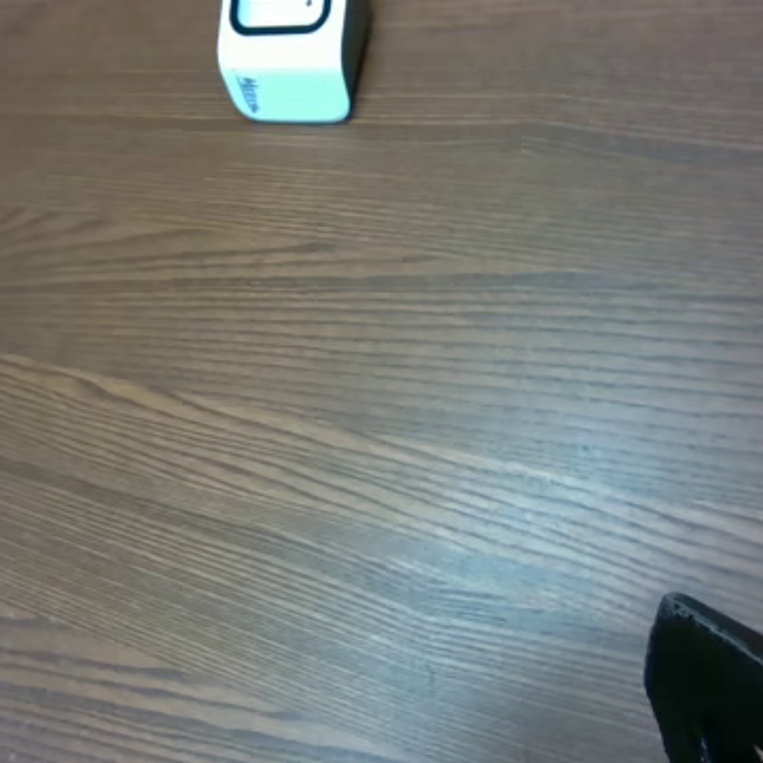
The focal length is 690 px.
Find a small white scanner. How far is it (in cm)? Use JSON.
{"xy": [291, 41], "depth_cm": 44.4}
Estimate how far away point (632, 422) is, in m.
0.375
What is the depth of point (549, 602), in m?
0.361
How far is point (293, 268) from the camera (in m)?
0.467
